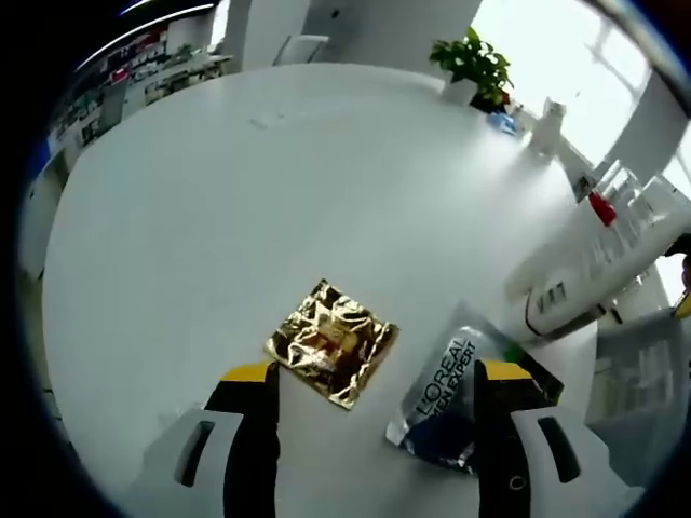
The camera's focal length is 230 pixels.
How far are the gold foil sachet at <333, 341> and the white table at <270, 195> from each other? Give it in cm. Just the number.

14

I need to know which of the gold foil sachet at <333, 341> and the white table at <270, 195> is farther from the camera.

white table

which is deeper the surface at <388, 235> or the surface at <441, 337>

surface at <388, 235>

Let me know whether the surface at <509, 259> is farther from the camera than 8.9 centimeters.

yes

